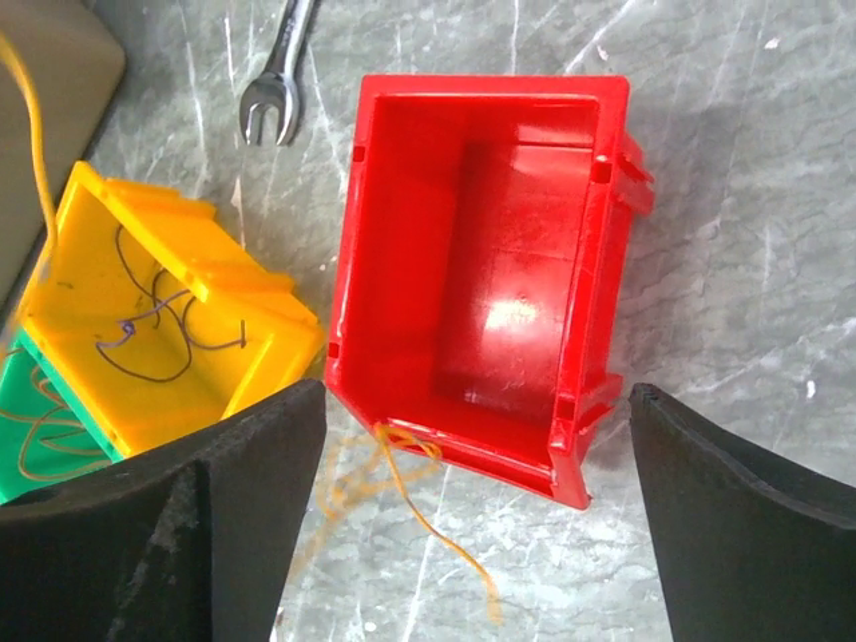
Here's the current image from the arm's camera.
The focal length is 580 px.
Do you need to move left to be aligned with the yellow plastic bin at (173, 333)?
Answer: Yes.
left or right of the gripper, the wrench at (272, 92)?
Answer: Left.
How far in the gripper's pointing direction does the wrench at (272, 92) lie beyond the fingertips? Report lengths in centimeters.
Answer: Approximately 26.9 centimeters.
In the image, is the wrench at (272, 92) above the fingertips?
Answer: Yes.
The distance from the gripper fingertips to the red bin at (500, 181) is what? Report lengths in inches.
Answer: Approximately 7.4 inches.
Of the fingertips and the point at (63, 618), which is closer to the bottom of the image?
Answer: The point at (63, 618).
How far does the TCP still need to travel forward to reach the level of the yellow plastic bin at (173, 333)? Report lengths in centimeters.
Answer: Approximately 18.1 centimeters.
